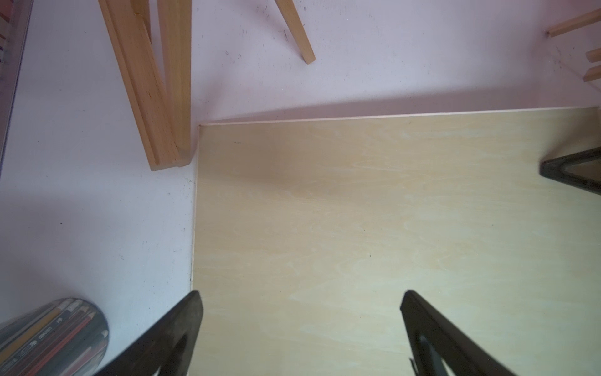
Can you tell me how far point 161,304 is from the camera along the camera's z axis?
240mm

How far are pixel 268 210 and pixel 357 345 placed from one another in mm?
177

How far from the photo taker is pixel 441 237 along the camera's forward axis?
0.206 metres

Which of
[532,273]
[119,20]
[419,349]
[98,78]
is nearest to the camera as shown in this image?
[419,349]

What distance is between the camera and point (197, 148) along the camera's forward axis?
10.33 inches

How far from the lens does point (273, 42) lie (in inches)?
11.49

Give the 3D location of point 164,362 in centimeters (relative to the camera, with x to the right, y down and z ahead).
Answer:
(-4.8, 5.8, 7.4)

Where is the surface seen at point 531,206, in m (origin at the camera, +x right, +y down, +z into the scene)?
(0.214, 0.019, 0.195)

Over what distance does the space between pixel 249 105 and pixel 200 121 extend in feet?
0.211

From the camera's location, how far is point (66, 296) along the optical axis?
228 mm

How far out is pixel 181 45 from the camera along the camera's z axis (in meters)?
0.138

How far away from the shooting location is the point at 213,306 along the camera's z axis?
9.62 inches

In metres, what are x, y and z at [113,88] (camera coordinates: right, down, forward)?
(-0.231, -0.112, 0.258)

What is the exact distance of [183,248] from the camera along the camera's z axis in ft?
0.816

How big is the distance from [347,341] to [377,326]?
0.126 feet

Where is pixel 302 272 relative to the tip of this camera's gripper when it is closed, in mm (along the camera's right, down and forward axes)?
(1, 46, 154)

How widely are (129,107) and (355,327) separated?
14.36 inches

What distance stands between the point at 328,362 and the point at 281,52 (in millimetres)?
373

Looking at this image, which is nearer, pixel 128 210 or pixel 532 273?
pixel 532 273

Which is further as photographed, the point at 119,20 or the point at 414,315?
the point at 119,20

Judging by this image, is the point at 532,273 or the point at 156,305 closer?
the point at 532,273

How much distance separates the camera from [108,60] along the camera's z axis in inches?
10.28

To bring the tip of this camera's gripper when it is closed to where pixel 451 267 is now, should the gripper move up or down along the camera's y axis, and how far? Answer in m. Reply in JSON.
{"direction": "down", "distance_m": 0.025}

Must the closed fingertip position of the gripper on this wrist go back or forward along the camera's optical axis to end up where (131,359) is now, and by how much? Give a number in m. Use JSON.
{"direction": "back", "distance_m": 0.035}

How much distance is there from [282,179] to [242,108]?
4.07 inches

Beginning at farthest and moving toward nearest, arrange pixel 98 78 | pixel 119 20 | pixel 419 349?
pixel 98 78 > pixel 119 20 > pixel 419 349

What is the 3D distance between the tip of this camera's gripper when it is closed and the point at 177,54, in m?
0.164
